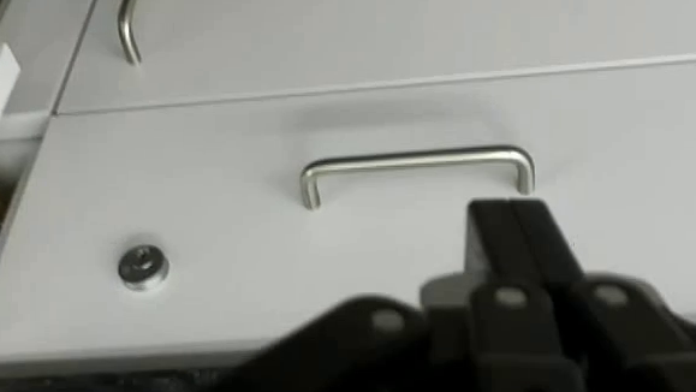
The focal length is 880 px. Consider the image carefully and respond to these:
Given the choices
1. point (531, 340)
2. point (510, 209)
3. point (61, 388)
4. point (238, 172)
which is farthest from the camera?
point (238, 172)

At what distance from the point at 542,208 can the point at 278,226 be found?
0.282 m

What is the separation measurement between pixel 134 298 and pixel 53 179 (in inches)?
3.83

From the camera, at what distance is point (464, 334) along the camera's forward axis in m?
0.127

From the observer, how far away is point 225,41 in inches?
21.09

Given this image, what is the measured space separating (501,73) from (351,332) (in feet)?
1.275

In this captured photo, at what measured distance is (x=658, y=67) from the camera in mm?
475

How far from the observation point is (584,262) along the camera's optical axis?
405 millimetres

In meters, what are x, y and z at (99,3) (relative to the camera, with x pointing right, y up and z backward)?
(-0.163, 0.127, -0.572)

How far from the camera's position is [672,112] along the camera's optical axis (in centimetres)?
45.4

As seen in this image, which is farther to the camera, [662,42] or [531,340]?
[662,42]

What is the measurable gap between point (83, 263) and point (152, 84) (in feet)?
0.419

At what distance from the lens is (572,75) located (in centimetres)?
48.0

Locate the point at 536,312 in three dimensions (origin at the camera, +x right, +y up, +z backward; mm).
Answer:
(26, -16, -124)

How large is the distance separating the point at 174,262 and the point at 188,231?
0.061 feet

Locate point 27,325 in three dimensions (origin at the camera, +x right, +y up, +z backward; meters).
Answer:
(-0.151, -0.060, -0.416)

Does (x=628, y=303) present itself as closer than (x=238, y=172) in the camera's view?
Yes

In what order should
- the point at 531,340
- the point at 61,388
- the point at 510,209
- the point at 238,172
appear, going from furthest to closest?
the point at 238,172
the point at 61,388
the point at 510,209
the point at 531,340

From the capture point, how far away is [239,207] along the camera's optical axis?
0.445 m

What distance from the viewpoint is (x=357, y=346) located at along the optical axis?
11.4 centimetres

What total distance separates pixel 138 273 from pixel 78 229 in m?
0.051

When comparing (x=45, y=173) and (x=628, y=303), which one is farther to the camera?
(x=45, y=173)

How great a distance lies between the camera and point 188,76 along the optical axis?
51.6 cm
